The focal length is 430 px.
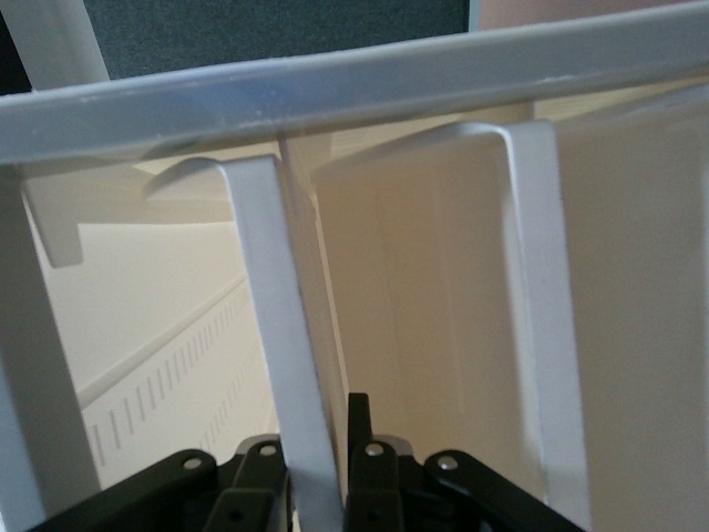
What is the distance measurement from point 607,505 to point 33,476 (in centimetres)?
22.1

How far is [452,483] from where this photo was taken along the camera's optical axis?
10.3 cm

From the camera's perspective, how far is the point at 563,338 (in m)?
0.11

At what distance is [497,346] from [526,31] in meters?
0.10

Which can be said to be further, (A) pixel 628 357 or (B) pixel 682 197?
(A) pixel 628 357

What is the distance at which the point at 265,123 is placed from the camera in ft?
0.30

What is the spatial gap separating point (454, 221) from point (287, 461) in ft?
0.41

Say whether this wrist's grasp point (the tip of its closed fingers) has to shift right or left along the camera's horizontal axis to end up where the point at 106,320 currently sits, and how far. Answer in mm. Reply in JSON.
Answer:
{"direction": "left", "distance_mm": 77}

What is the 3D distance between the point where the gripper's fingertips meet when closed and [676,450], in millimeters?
135

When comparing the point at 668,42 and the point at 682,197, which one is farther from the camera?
the point at 682,197

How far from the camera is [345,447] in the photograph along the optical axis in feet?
0.43

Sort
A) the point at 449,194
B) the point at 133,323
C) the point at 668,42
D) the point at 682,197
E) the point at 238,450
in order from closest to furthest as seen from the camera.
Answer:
the point at 668,42
the point at 238,450
the point at 682,197
the point at 133,323
the point at 449,194

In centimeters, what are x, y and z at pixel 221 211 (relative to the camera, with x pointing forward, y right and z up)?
(28.5, -9.1, 4.0)

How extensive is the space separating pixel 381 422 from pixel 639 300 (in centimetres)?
27.6

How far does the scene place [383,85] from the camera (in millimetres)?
91

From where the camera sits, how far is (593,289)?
172 millimetres

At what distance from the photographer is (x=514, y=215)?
10.8 centimetres

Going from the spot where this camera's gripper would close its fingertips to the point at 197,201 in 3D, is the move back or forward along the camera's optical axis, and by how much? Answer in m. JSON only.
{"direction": "forward", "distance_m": 0.045}

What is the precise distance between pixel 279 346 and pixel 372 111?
0.190 ft

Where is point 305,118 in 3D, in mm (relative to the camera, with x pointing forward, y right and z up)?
(93, -11, 33)

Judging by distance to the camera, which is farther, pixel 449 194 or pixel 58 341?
pixel 449 194

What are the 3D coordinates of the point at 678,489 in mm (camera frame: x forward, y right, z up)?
(169, 127, -86)

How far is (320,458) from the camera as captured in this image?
10.6 centimetres

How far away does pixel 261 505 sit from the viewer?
8.8 centimetres

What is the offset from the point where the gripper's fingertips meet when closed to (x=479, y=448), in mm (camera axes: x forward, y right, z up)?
(56, 73, -29)

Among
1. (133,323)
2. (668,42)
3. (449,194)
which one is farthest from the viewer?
(449,194)
